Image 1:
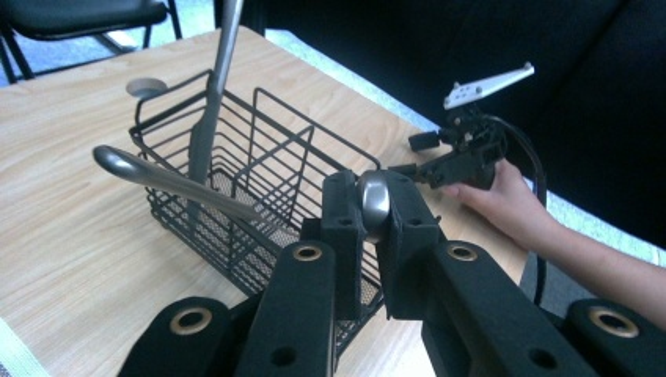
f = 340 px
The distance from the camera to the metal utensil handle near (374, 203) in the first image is 0.089 metres.
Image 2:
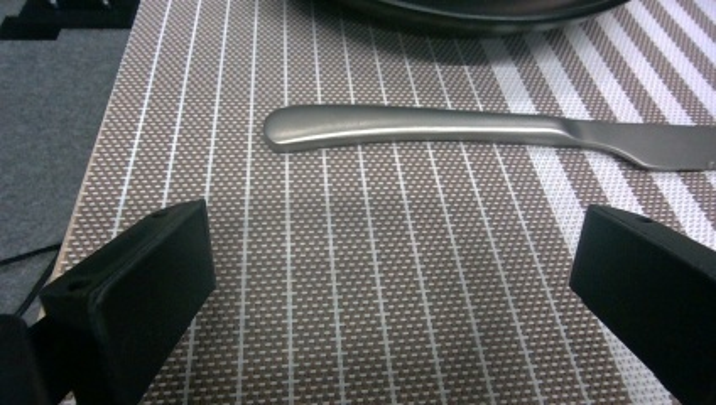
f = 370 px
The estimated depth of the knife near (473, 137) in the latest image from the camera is 0.138 metres.
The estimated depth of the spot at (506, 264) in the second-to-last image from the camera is 0.392 metres.
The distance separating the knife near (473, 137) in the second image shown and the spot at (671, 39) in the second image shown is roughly 0.133 metres.
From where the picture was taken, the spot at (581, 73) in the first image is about 1.044 metres away.
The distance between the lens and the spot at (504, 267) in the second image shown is 0.114 metres.
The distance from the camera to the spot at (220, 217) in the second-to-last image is 0.345 metres.
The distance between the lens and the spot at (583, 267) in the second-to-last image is 0.365 metres.
